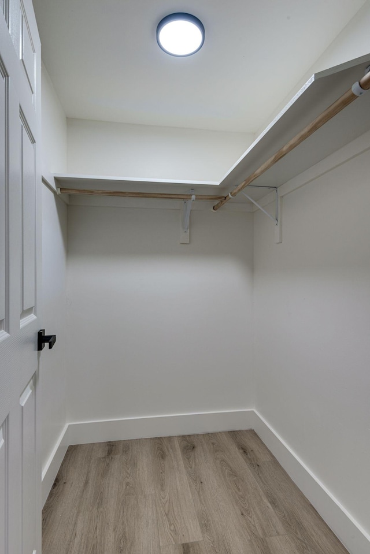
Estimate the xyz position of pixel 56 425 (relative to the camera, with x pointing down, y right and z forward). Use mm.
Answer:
(948, -821, 1842)

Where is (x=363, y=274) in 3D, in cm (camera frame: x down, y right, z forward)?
(-1, 77, 125)

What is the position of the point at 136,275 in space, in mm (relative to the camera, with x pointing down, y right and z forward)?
(-13, -377, 2229)

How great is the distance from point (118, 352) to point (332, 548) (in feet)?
5.30

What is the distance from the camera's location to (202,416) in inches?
89.7

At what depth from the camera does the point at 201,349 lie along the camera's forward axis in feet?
7.58

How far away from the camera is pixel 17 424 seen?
33.1 inches

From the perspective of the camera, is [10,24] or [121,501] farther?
[121,501]

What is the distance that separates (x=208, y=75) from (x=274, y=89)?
0.44 meters

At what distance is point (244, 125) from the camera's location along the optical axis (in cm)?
223

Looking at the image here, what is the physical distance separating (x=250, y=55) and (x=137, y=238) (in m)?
1.33

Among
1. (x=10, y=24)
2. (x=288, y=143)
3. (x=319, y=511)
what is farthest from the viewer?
(x=319, y=511)

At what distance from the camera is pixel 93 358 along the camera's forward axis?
2176 mm

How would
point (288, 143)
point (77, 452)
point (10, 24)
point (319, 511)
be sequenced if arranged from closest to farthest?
point (10, 24) → point (288, 143) → point (319, 511) → point (77, 452)

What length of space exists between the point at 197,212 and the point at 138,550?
2.04 meters

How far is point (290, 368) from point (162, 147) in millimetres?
1846

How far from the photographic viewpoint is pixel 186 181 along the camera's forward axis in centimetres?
186

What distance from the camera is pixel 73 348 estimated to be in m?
2.15

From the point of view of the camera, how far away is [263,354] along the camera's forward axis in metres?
2.20

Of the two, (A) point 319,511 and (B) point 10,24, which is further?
(A) point 319,511

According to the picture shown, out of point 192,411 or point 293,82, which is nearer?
point 293,82

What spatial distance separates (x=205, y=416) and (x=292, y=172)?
1873 mm

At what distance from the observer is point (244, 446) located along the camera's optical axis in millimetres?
2088
